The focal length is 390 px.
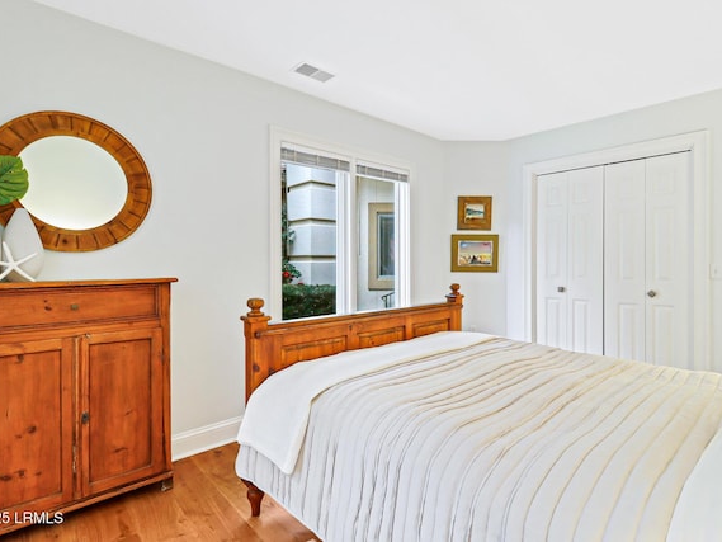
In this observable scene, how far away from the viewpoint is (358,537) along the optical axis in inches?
49.4

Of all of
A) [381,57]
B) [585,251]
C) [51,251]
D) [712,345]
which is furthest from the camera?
[585,251]

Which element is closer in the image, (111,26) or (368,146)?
(111,26)

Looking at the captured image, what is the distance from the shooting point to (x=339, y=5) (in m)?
2.04

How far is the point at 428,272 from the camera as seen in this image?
13.8 feet

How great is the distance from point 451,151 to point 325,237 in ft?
6.24

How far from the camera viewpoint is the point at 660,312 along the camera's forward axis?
329 centimetres

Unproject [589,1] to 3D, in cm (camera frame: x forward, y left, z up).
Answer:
(198, -118, 139)

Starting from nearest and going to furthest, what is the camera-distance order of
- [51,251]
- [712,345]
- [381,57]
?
[51,251] → [381,57] → [712,345]

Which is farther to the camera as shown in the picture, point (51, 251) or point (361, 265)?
point (361, 265)

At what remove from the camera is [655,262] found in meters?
3.31

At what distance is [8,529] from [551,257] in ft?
14.2

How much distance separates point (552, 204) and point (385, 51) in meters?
2.45

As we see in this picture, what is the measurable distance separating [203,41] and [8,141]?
46.6 inches

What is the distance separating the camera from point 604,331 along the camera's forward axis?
3609mm

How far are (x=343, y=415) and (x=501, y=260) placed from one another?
332cm

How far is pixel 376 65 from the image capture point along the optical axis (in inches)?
104

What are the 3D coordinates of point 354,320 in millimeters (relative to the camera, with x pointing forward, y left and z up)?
(2236, 35, -284)

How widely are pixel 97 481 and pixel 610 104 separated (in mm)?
4378

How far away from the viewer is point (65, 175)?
2.15 metres

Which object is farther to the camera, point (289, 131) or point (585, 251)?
point (585, 251)

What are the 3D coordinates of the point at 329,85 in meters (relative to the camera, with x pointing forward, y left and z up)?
(2.98, 0.24, 1.41)

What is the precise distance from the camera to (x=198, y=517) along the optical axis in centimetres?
191
